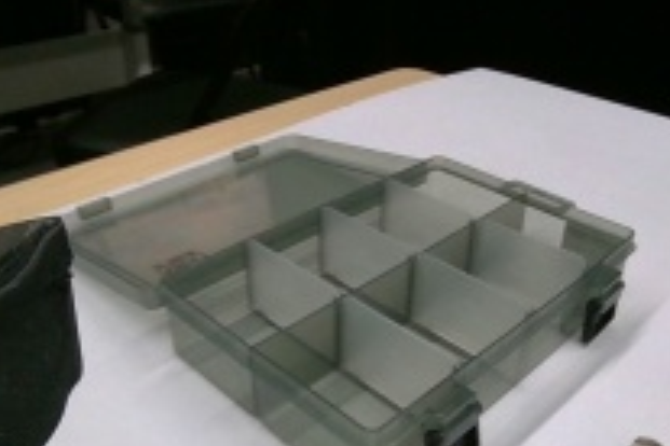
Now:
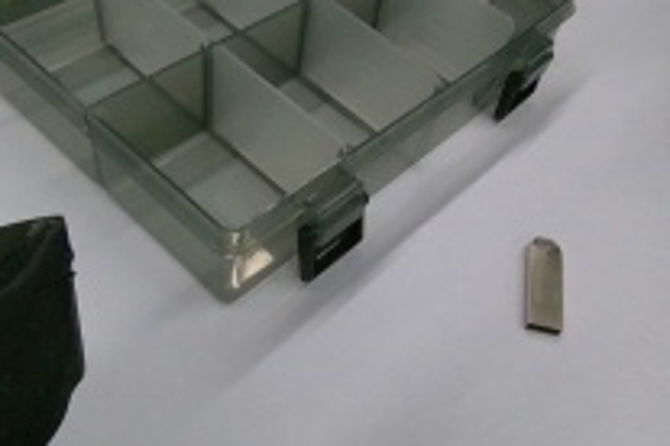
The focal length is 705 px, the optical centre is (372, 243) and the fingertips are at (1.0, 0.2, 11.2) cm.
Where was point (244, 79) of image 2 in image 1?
[370, 319]
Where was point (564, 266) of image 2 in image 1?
out of view
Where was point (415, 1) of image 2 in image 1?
[500, 253]
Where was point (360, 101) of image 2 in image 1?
[464, 336]
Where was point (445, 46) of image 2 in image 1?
[528, 286]
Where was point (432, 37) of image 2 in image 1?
[517, 280]
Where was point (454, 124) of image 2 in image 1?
[547, 350]
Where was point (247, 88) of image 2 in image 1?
[373, 327]
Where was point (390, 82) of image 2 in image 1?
[487, 316]
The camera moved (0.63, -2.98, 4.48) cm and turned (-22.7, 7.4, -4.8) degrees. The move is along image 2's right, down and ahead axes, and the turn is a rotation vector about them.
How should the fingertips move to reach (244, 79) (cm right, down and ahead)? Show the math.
Match in image 1: (370, 319)
Lens distortion: small
With the camera's turn undone = (370, 319) rotated by (22.7, -7.4, 4.8) degrees = (281, 28)
Parallax in y = 28 − 79 = -51 px
Pixels from centre = 28 − 243 = -215 px
Depth = (focal length × move down − pixels from centre × move ahead) / parallax = (705 × (-2.98) − (-215) × 4.48) / (-51) = (-2100.9 − (-963.2)) / (-51) = -1137.7 / (-51) = 22.3 cm
Right of the camera = (x − centre x) × depth / focal length = (244 − 372) × 22.3 / 705 = -4.0 cm
Down from the camera = (y − centre y) × depth / focal length = (79 − 243) × 22.3 / 705 = -5.2 cm
Offset = (right, down, depth) − fingertips = (-4.0, -5.2, 22.3) − (1.0, 0.2, 11.2) = (-5.0, -5.4, 11.1) cm
If I closed now, would that point be between the fingertips? no
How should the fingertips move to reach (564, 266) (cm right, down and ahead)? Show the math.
Match in image 1: out of view, so can't triangulate
Depth ≈ 25.9 cm
Right of the camera = (x − centre x) × depth / focal length = (564 − 372) × 25.9 / 705 = 7.1 cm
Down from the camera = (y − centre y) × depth / focal length = (266 − 243) × 25.9 / 705 = 0.8 cm
Offset = (right, down, depth) − fingertips = (7.1, 0.8, 25.9) − (1.0, 0.2, 11.2) = (6.1, 0.6, 14.7) cm
If I closed now, would that point be between the fingertips? no
